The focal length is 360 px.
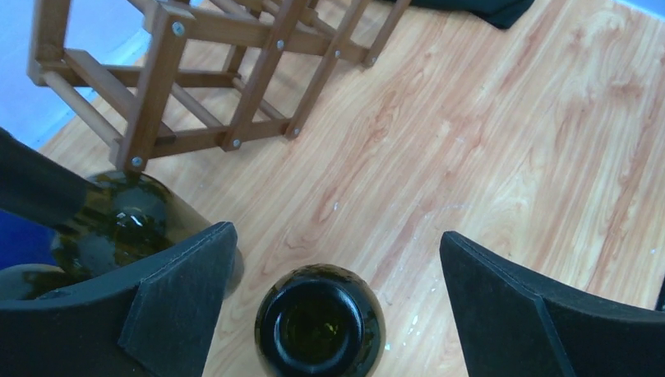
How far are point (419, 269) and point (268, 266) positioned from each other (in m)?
0.168

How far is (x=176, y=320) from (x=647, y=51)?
26.98 inches

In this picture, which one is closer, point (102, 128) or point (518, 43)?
point (102, 128)

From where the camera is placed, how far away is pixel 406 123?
46.0cm

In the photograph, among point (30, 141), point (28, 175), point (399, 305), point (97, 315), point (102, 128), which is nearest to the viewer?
point (97, 315)

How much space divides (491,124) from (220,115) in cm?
35.5

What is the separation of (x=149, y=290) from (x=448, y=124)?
43.5cm

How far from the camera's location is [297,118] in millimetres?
426

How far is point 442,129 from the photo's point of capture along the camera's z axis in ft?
1.497

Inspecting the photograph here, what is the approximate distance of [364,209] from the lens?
1.369 ft

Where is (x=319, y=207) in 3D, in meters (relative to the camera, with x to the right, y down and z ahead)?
(-0.015, 0.022, 0.419)

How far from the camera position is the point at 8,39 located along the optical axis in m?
0.386

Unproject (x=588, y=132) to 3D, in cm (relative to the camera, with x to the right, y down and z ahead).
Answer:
(33.5, -7.4, 45.5)

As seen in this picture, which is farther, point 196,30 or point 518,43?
point 518,43

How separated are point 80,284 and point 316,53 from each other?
335 millimetres

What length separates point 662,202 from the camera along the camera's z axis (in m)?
0.418

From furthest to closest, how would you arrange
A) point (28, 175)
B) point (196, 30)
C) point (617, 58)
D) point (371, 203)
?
point (617, 58)
point (371, 203)
point (196, 30)
point (28, 175)

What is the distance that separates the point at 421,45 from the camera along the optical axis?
1.663 feet

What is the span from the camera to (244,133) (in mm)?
352

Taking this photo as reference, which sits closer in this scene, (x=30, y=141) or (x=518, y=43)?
(x=30, y=141)

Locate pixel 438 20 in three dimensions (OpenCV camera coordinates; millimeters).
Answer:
(158, -251, 524)

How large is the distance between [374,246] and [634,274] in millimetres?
294

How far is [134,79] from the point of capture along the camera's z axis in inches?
13.73
